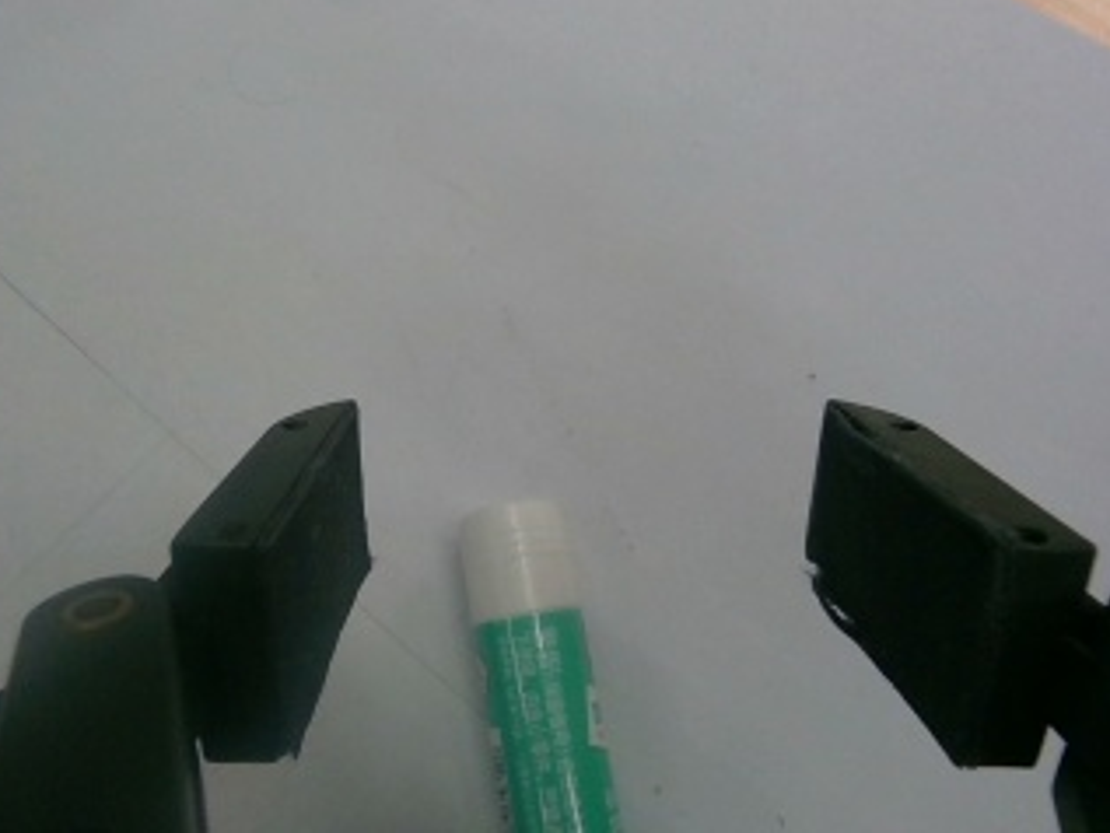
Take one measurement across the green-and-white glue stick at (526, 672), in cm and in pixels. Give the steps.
Real size ≈ 2.3 cm
Endpoints: (486, 680), (589, 662)
Size in pixels = sqrt((589 - 486)^2 + (680 - 662)^2) = 105 px
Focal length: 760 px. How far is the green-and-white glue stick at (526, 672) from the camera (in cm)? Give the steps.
Depth = focal length * real size / size in pixels = 760 * 2.3 / 105 = 16.6 cm
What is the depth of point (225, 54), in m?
0.254
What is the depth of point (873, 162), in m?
0.249
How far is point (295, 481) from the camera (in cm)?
7.9
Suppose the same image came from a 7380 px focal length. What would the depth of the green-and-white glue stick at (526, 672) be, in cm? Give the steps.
Depth = focal length * real size / size in pixels = 7380 * 2.3 / 105 = 161.7 cm
